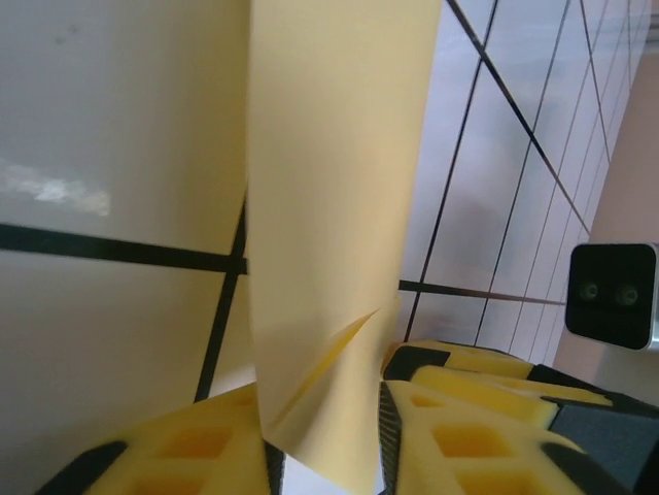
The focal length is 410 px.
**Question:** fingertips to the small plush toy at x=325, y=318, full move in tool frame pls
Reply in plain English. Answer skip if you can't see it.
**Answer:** skip

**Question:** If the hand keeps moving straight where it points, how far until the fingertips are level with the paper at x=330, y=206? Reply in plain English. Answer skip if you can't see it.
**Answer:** Approximately 2.7 centimeters.

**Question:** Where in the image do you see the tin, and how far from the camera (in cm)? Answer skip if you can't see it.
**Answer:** skip

